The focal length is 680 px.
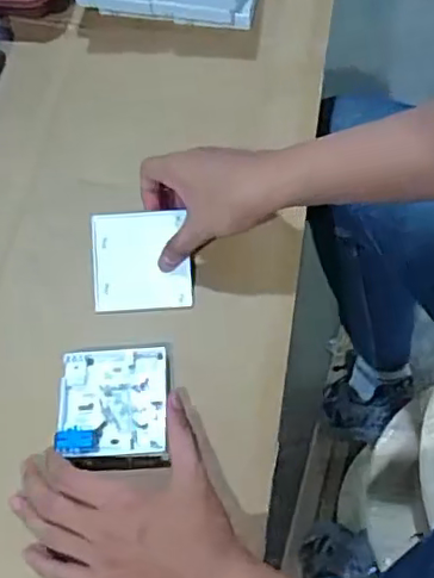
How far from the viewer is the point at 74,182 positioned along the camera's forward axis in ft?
2.128

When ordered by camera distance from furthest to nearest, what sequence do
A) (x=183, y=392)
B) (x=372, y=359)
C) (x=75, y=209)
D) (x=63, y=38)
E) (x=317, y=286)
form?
(x=317, y=286)
(x=372, y=359)
(x=63, y=38)
(x=75, y=209)
(x=183, y=392)

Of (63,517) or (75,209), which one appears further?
(75,209)

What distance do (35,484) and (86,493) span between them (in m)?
0.046

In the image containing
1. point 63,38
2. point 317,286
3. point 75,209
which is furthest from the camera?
point 317,286

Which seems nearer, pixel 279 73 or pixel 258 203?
pixel 258 203

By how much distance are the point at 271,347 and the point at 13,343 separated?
0.734 ft

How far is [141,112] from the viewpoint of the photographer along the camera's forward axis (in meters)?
0.675

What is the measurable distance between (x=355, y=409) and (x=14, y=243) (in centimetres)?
67.9

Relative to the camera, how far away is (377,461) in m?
0.940

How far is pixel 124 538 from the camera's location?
0.493 m

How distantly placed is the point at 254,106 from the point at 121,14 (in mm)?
187

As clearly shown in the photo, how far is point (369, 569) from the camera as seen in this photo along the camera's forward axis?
38.02 inches

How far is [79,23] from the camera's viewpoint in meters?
0.719

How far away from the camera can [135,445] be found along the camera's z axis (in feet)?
1.796

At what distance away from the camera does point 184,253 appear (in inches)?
23.14

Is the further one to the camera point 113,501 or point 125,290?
point 125,290

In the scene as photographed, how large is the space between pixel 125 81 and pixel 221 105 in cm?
10.5

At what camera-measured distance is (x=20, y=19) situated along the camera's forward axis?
0.713 meters

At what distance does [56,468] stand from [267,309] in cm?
21.7

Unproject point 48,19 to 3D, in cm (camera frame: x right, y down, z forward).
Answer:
(-18.4, -29.4, 72.2)

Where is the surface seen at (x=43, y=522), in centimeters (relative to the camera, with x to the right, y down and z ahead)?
(-12.6, 16.9, 51.2)

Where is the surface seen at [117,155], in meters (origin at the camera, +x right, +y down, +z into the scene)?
(-0.097, -0.131, 0.656)
